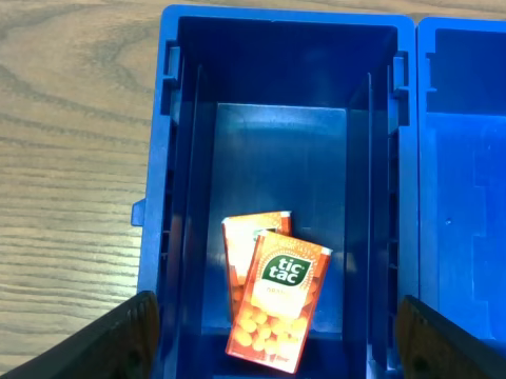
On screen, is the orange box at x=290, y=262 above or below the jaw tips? above
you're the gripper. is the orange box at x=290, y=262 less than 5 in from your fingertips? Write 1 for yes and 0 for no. 1
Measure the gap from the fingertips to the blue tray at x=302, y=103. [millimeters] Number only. 137
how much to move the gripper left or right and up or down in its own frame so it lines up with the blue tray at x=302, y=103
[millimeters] 10 right, 30 up
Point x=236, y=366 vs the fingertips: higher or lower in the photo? lower
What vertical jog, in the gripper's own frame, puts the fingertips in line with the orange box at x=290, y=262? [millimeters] 31 down
